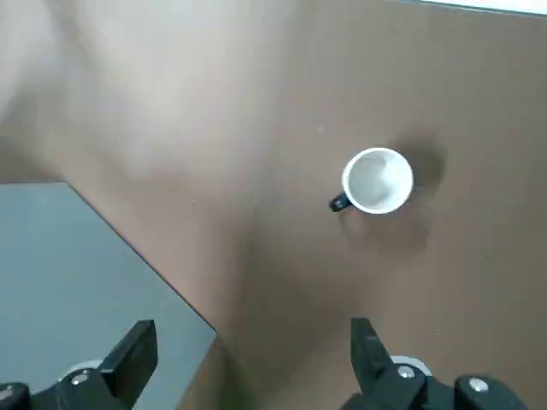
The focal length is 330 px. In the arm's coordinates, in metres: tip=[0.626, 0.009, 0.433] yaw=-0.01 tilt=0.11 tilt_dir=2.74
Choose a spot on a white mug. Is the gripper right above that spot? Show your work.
White mug: pixel (377, 179)
Going straight down, the gripper lands at: (296, 219)
Offset right in the picture ~ 0.135 m
Offset up in the picture ~ 0.069 m
Picture right, in the arm's axes = (cos(yaw), sin(yaw)) = (cos(-0.01), sin(-0.01)) = (1.000, -0.010)
Picture up, in the arm's axes = (-sin(yaw), cos(yaw)) = (0.010, 1.000)
Move = offset right * picture right + offset up * picture up = 0.135 * (1.000, -0.010) + 0.069 * (0.010, 1.000) = (0.136, 0.068) m
Target = tip + move = (0.626, 0.009) + (0.136, 0.068) = (0.762, 0.077) m
Length of the move = sqrt(0.136**2 + 0.068**2) = 0.152 m
Lined up (within 0.02 m)? 0.152 >= 0.02, so no
